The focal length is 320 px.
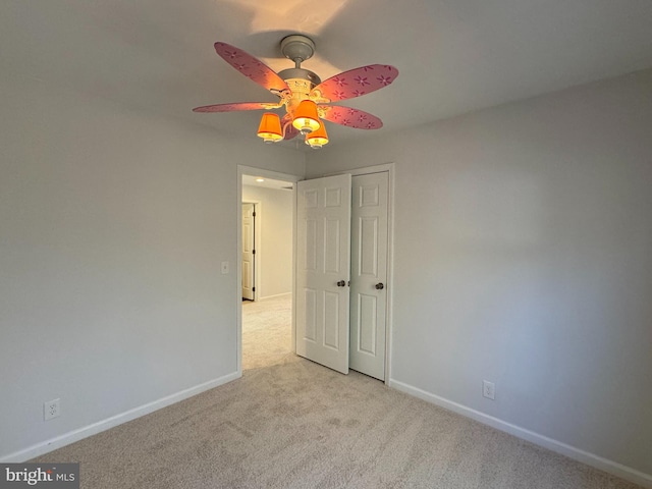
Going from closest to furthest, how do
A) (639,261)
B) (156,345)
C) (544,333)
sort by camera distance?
1. (639,261)
2. (544,333)
3. (156,345)

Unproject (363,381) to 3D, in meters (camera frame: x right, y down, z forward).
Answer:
(0.36, 1.31, 3.04)

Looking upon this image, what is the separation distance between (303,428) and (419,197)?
202cm

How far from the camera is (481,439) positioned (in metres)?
2.20

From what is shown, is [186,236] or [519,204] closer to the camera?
[519,204]

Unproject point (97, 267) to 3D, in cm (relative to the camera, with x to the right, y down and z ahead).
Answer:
(-159, 16, 221)

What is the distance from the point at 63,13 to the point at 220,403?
2640 millimetres

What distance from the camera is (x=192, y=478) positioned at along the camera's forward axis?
71.9 inches

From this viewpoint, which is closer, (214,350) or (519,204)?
(519,204)

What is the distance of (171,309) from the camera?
2619 millimetres

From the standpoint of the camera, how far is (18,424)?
194 cm

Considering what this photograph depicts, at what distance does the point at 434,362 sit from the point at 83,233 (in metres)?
2.81

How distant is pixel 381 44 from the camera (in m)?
1.52

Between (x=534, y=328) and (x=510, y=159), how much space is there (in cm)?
118

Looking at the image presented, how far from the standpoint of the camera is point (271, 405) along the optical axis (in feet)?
8.52

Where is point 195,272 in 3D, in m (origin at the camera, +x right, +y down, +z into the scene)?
(-1.13, 0.24, 2.75)

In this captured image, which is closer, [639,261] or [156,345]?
[639,261]

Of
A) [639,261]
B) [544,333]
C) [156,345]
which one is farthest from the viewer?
[156,345]

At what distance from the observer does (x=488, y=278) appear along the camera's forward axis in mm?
2359

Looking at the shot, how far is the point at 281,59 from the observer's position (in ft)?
5.41

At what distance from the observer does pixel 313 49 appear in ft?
4.97

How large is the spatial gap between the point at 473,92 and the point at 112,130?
247 cm

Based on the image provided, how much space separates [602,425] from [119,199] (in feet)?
11.5
